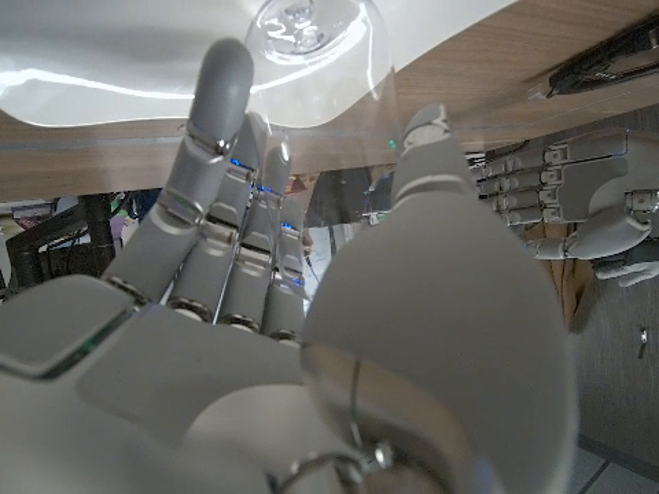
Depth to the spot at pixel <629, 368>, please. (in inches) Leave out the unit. 66.1
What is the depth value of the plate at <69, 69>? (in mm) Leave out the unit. 124
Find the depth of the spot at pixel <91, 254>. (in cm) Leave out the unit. 70.4
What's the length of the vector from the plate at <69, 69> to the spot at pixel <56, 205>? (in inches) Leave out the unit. 29.6
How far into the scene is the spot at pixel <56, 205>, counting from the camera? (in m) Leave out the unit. 0.654
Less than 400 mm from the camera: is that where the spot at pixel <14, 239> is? No
